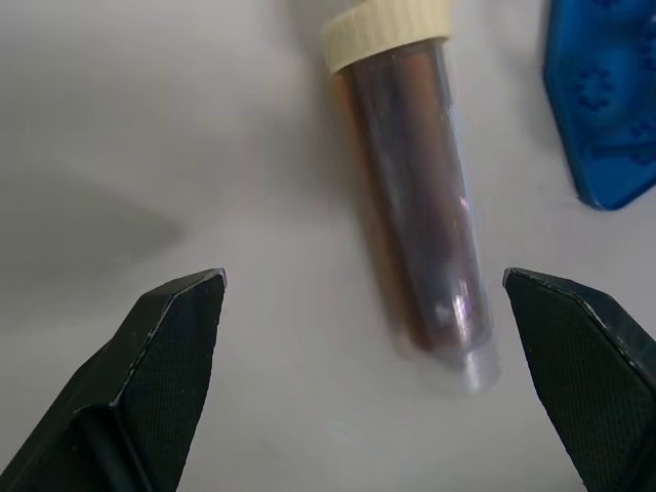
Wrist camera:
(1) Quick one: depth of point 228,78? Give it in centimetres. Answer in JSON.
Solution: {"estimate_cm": 11.5}
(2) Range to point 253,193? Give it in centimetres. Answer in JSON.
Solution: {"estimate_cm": 12.5}
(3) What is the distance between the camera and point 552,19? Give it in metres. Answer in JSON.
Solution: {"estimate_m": 0.135}
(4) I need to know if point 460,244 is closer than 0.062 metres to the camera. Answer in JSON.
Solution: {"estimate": false}
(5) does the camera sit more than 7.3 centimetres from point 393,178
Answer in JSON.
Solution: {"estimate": true}
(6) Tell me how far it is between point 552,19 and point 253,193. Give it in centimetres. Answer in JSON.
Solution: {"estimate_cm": 11.6}
